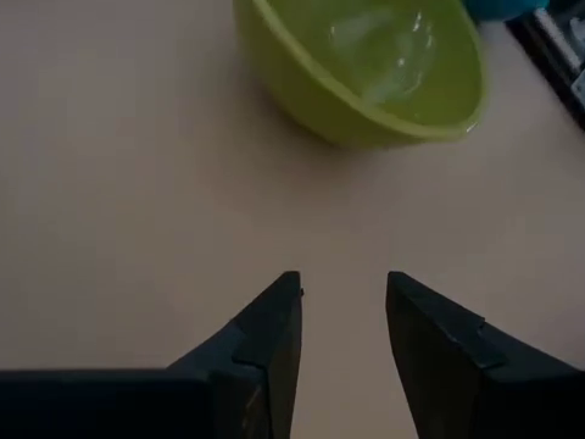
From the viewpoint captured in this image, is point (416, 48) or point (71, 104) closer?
point (71, 104)

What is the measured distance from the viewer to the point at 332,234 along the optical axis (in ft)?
0.87

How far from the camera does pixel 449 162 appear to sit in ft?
1.18

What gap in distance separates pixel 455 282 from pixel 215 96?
0.23 m

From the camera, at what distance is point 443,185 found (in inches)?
13.50

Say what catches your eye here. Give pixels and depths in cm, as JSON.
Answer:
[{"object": "green bowl", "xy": [361, 61], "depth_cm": 29.6}]

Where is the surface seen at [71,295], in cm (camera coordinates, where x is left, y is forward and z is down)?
(10.0, 18.2, 3.4)

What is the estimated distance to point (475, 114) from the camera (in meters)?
0.25

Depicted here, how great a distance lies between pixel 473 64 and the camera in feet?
0.90

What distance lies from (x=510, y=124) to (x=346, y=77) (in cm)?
25.8

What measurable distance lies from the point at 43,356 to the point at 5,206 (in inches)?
2.75

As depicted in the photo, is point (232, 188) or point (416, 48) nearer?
point (232, 188)

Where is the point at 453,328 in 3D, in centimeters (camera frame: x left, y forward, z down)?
(-3.0, 7.1, 2.0)

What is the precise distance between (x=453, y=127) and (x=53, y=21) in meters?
0.24

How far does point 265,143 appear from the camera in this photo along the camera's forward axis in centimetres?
26.8

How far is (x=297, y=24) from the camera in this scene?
0.29 meters

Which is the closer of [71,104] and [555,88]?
[71,104]

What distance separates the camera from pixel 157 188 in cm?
22.1
